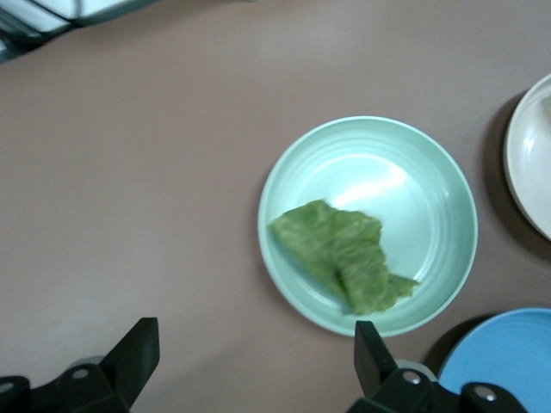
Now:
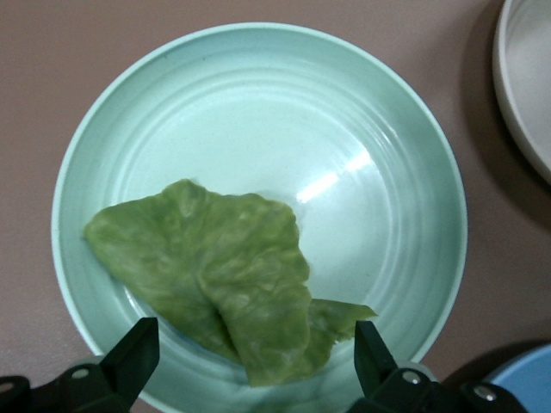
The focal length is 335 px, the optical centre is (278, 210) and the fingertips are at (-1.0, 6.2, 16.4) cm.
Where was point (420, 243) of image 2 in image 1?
[448, 248]
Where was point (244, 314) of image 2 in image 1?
[355, 275]
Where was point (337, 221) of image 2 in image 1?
[401, 231]
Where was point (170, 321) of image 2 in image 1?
[312, 275]
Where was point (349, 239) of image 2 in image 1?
[408, 242]
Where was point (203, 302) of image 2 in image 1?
[331, 267]
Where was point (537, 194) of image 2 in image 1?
[522, 226]
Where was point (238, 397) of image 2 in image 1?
[343, 319]
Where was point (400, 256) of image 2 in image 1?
[436, 255]
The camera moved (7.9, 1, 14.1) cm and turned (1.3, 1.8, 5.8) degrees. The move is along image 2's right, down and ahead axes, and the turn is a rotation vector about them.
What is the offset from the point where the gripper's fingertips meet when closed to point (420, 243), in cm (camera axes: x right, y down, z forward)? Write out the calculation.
Same point in image 1: (448, 248)
Lens distortion: small, but the point shifts too little to triangulate reliably
Depth by eye ≈ 18.1 cm
Right of the camera = (x − centre x) × depth ÷ focal length = (420 − 278) × 18.1 ÷ 335 = 7.7 cm
Down from the camera = (y − centre y) × depth ÷ focal length = (243 − 210) × 18.1 ÷ 335 = 1.8 cm
From the fingertips = (right, down, depth) − fingertips = (7.7, 1.8, 18.1) − (-1.0, 6.2, 16.4) = (8.7, -4.4, 1.7) cm
Would closing now pinch that exact spot? no
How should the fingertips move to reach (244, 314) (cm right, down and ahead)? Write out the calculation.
Same point in image 1: (355, 275)
Lens distortion: small
Corrected for the turn = (355, 275) rotated by (-1.3, -1.8, -5.8) degrees = (351, 275)
Parallax in x = 351 − 244 = 107 px
Pixels from centre = 351 − 278 = 73 px
Depth = (focal length × move right − pixels from centre × move ahead) ÷ parallax = (335 × 7.9 − 73 × 14.1) ÷ 107 = (2646.5 − 1029.3) ÷ 107 = 1617.2 ÷ 107 = 15.1 cm
Right of the camera = (x − centre x) × depth ÷ focal length = (244 − 278) × 15.1 ÷ 335 = -1.5 cm
Down from the camera = (y − centre y) × depth ÷ focal length = (314 − 210) × 15.1 ÷ 335 = 4.7 cm
From the fingertips = (right, down, depth) − fingertips = (-1.5, 4.7, 15.1) − (-1.0, 6.2, 16.4) = (-0.5, -1.5, -1.3) cm
Would closing now pinch that exact spot? maybe
